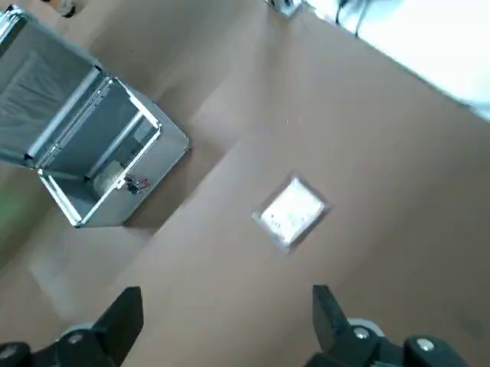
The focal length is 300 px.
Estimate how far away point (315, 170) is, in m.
0.537
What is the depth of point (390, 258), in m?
0.486
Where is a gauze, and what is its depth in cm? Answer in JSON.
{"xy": [291, 210], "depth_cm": 54.1}
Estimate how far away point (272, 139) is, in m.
0.566
